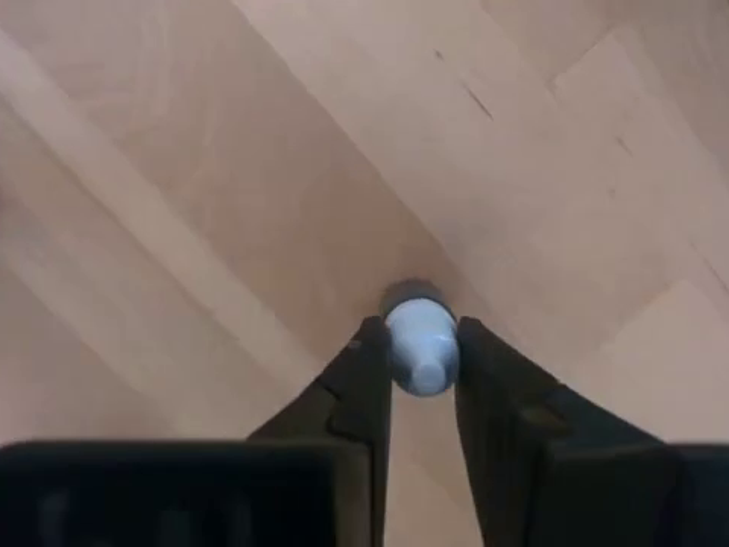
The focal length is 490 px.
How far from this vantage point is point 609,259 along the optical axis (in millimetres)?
128

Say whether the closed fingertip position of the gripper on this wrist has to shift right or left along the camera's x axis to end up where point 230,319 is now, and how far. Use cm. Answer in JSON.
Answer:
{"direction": "left", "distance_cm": 4.8}

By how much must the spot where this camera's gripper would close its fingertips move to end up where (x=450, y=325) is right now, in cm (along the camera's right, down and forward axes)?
(0.6, -0.8, -0.6)

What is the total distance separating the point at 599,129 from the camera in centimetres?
12.3

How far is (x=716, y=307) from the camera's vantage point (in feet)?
0.424

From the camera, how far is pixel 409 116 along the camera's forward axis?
0.405 feet

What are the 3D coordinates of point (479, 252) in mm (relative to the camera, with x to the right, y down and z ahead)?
(30, -5, 129)

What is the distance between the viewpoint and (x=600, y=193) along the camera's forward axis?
0.411 ft

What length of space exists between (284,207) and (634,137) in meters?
0.091

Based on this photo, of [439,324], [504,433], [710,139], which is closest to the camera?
[504,433]

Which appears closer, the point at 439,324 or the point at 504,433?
the point at 504,433

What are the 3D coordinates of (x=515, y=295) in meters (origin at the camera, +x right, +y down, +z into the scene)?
(0.040, 0.006, 0.131)

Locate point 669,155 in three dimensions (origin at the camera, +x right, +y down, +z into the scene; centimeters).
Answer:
(7.8, -3.0, 12.3)

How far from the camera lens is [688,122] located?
0.122 metres

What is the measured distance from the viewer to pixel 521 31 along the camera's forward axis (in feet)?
0.392

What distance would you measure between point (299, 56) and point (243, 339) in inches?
2.95

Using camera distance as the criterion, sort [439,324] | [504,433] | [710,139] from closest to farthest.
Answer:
[504,433], [439,324], [710,139]

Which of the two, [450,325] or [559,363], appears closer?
[450,325]

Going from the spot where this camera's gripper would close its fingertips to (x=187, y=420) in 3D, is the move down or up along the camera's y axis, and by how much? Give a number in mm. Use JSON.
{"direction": "down", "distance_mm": 23}

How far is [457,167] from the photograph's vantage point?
125 millimetres

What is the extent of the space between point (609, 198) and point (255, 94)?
3.70 inches

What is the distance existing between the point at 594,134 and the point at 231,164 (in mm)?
93

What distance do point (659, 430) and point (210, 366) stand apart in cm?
12.7

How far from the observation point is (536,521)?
60mm

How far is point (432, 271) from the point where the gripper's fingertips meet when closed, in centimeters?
2.9

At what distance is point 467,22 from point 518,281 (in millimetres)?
66
